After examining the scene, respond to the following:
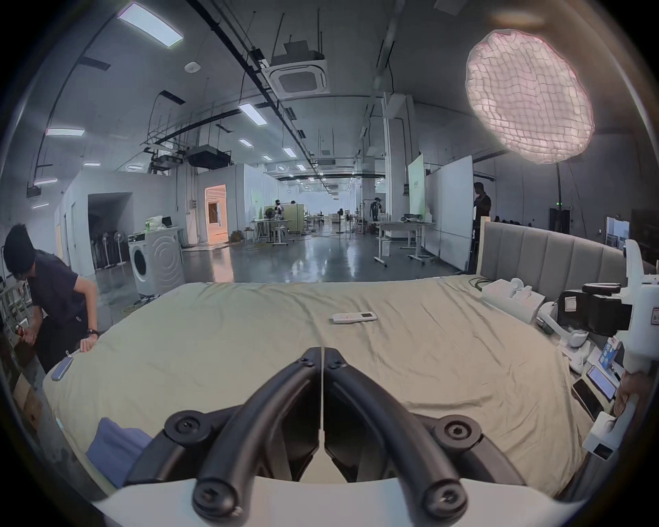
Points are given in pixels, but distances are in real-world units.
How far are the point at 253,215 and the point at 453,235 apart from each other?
254.98 inches

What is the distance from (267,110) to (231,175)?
2.94m

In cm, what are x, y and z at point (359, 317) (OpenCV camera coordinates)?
(10.5, 19.1, 67.2)

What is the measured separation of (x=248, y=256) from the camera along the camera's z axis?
173.24 inches

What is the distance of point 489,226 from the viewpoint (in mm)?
921

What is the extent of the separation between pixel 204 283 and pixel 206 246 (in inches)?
233.96

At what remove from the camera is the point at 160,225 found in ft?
6.70

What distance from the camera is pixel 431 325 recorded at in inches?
23.47

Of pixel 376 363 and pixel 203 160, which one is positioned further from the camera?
pixel 203 160

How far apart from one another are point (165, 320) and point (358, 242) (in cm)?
521.1

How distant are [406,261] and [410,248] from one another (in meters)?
1.28

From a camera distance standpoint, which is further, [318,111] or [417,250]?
[318,111]

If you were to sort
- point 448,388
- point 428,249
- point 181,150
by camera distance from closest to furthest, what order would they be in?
1. point 448,388
2. point 428,249
3. point 181,150

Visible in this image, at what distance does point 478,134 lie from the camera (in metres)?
4.68

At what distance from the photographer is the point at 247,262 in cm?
392.2

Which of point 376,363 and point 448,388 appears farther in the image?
point 376,363

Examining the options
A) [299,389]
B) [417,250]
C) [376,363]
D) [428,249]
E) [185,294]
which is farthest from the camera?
[428,249]

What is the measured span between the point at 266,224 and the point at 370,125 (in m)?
5.24

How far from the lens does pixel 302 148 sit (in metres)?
6.62

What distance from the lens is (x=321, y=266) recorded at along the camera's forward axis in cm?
345.3

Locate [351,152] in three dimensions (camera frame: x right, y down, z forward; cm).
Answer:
(89.4, -445.8, 694.8)

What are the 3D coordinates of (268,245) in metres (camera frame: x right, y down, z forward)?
(-1.817, -0.555, 5.648)

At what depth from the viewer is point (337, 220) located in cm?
677.3
